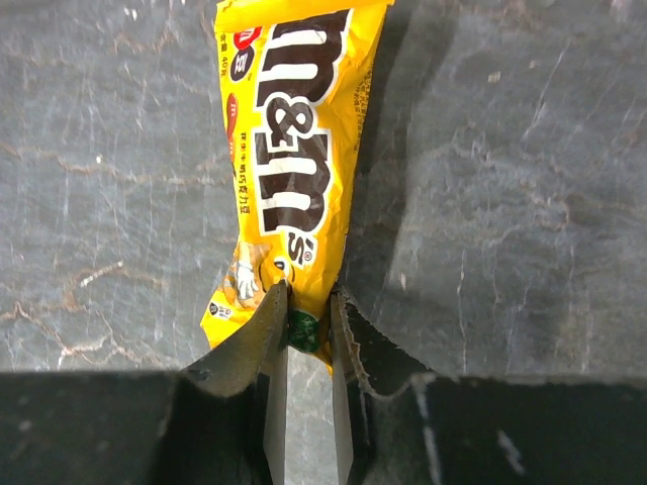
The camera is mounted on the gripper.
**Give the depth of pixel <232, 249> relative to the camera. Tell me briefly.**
Its depth is about 0.187 metres.

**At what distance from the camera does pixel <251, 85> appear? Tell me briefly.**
I'd estimate 0.137 metres.

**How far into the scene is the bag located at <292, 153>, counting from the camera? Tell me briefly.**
It's 0.132 metres away.

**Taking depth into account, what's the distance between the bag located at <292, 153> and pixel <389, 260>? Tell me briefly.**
approx 0.054 metres

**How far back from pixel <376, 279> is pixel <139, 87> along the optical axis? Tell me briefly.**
It's 0.052 metres deeper.

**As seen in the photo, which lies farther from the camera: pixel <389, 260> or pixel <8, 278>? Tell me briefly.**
The farther one is pixel <8, 278>.

